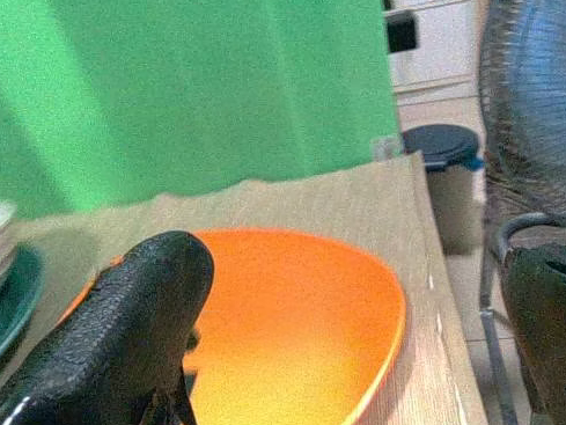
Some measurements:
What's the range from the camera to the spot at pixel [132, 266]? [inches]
3.1 inches.
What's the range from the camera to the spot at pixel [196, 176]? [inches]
17.2 inches.
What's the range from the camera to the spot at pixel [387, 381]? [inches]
9.0 inches.
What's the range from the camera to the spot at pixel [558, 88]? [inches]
19.6 inches.
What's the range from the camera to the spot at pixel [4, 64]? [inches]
15.7 inches.
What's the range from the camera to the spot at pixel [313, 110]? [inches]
15.5 inches.
